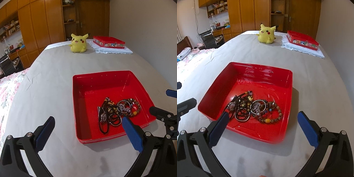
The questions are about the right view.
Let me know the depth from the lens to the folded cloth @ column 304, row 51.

52 centimeters

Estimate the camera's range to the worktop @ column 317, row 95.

29 centimeters

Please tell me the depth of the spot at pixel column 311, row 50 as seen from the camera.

51 centimeters

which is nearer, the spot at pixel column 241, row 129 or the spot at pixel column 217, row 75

The spot at pixel column 241, row 129

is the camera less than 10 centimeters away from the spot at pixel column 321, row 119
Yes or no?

No

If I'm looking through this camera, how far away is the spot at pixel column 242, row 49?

53 centimeters

